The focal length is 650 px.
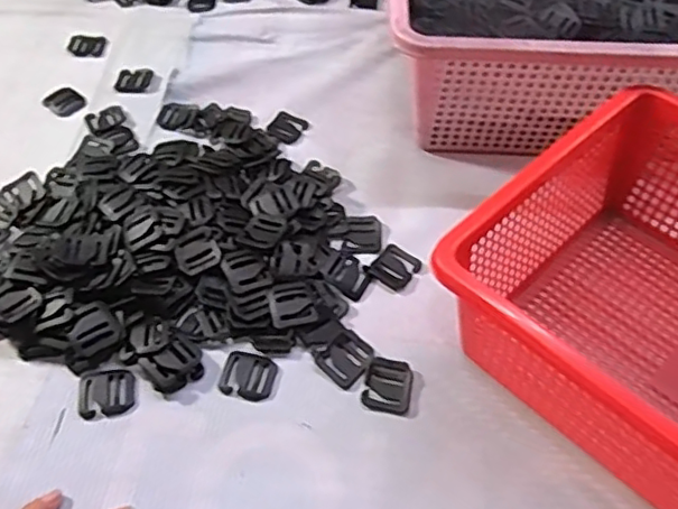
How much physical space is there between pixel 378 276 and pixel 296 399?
11.3 centimetres

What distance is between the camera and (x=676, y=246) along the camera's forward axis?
50.1 centimetres

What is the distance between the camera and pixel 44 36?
25.77 inches

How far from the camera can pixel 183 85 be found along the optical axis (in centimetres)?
59.3

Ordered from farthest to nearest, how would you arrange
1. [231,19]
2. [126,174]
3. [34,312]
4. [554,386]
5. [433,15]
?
[231,19], [433,15], [126,174], [34,312], [554,386]

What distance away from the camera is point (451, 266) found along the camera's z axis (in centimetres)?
36.5

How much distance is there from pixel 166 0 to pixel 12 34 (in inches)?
6.39

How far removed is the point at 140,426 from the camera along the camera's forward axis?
15.82 inches

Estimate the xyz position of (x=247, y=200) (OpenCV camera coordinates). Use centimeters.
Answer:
(-7.1, -4.2, 50.0)

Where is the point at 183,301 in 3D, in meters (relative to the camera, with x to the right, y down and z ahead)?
(-0.108, 0.032, 0.448)

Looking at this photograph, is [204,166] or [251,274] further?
[204,166]

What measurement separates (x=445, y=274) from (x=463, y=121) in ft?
0.670

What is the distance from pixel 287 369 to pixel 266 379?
0.015 metres

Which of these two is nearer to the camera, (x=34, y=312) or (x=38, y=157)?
(x=34, y=312)

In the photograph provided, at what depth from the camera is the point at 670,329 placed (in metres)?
0.455

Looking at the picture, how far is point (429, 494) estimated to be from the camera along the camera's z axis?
15.02 inches

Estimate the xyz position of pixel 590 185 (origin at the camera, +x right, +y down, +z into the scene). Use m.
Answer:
(0.188, -0.052, 0.494)

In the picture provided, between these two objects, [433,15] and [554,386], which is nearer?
[554,386]

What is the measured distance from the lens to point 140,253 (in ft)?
1.496

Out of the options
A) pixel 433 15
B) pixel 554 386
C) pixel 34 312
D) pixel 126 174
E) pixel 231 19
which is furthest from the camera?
pixel 231 19

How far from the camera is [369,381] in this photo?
16.60 inches

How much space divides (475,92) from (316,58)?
0.204m
